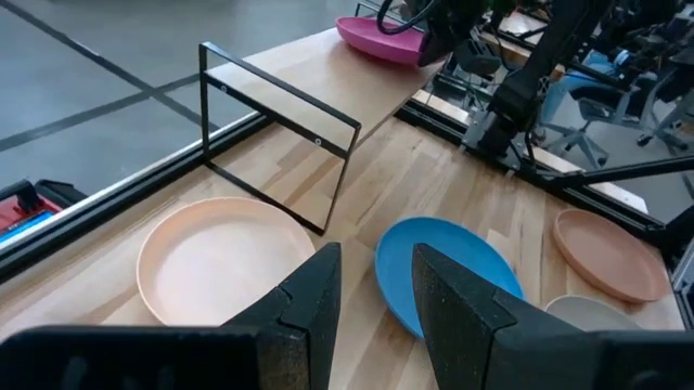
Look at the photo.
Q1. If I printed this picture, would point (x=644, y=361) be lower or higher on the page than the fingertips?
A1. lower

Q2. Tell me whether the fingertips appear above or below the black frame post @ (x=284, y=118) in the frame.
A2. below

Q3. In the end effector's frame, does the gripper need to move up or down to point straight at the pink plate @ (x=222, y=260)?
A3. down

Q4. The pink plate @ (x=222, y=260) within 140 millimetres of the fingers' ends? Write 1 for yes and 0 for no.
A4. 0

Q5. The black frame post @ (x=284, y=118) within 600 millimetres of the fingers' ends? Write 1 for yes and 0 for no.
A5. 1

